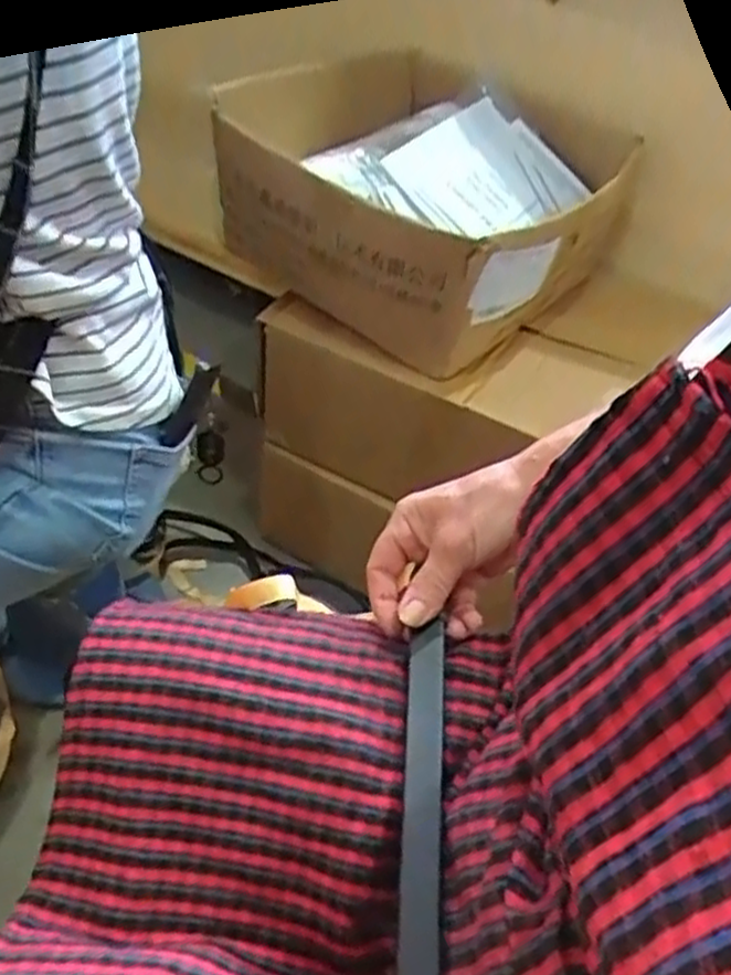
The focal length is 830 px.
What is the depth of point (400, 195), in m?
0.86
